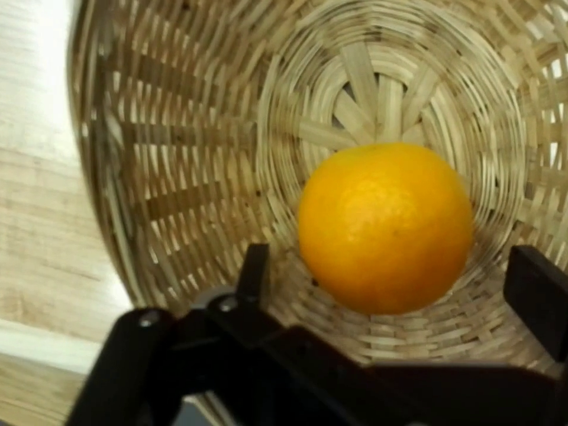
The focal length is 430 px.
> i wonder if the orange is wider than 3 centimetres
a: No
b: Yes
b
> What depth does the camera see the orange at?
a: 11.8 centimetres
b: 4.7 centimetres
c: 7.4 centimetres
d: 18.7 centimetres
a
